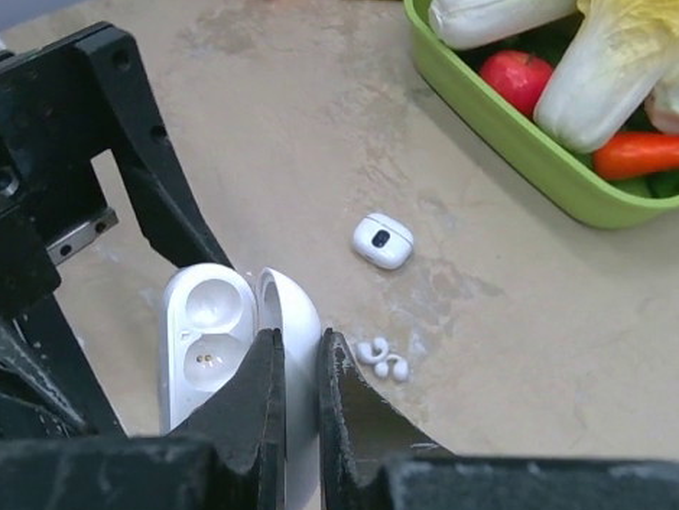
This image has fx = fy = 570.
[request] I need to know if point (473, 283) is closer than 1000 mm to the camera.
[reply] Yes.
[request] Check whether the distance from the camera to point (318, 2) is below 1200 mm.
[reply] Yes.
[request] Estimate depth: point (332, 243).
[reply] Around 534 mm.
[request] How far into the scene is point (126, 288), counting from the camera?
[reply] Around 496 mm.
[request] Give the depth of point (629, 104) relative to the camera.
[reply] Around 492 mm.
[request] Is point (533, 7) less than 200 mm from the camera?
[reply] No.
